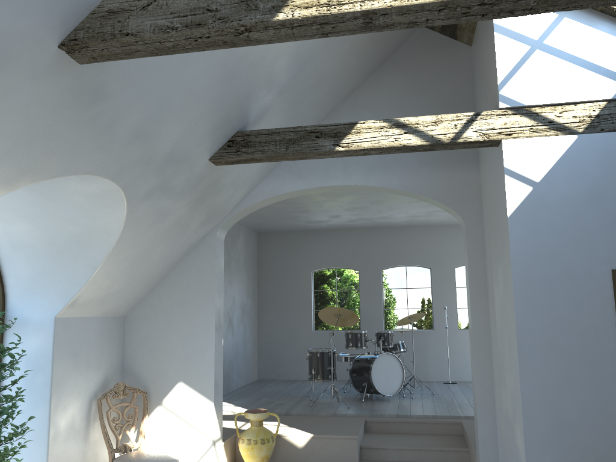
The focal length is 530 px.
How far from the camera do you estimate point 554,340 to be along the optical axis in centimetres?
377

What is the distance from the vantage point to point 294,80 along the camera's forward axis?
4521 millimetres

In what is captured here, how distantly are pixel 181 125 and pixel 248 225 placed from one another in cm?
631

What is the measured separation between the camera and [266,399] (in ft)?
26.6

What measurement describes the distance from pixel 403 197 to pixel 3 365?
549 centimetres

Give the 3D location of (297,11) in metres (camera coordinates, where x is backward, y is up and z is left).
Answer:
(-2.34, 0.96, 0.05)

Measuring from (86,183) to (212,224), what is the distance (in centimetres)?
196

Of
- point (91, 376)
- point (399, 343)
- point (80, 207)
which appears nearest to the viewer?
point (80, 207)

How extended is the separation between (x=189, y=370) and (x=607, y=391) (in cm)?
381

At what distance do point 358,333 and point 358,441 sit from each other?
2299 mm

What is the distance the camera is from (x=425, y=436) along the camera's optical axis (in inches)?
253

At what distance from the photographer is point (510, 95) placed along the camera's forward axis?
4073 mm

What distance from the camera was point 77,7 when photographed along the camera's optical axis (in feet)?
8.13

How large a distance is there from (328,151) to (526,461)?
8.78 ft

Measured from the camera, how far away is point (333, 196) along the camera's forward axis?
7623mm

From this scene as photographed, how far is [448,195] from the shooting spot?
5.31 m

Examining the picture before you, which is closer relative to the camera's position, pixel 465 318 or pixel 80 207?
pixel 80 207

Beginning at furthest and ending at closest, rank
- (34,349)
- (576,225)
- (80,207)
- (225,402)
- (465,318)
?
(465,318) > (225,402) > (34,349) > (80,207) > (576,225)

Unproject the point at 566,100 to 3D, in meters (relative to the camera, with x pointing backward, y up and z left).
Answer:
(-3.99, 0.97, -1.94)

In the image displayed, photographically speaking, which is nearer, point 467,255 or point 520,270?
point 520,270

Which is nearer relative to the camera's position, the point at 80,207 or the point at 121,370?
the point at 80,207

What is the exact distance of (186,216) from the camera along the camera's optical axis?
5008 mm

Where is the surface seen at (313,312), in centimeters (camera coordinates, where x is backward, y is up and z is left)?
(-1066, -163, -11)
